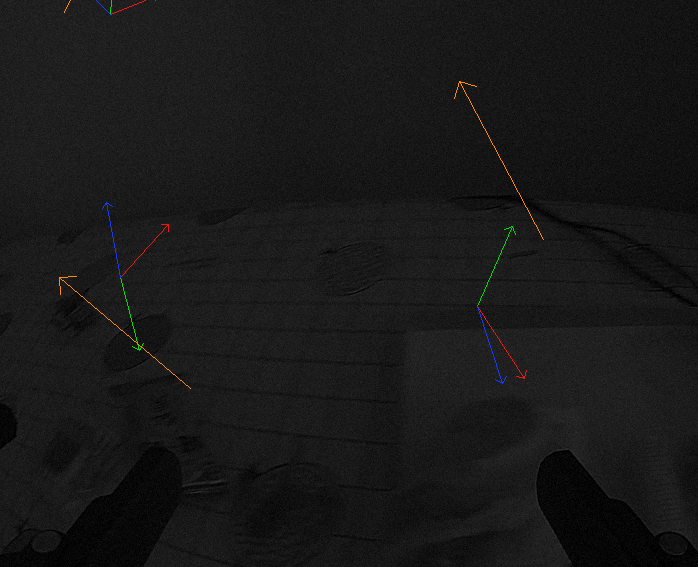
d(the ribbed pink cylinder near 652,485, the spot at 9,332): 62 centimeters
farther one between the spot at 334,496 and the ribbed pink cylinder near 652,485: the spot at 334,496
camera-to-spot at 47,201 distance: 66 centimeters
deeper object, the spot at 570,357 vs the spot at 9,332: the spot at 9,332
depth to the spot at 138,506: 8 centimeters
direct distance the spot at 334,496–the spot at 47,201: 77 centimeters
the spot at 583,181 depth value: 46 centimeters
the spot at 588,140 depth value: 42 centimeters
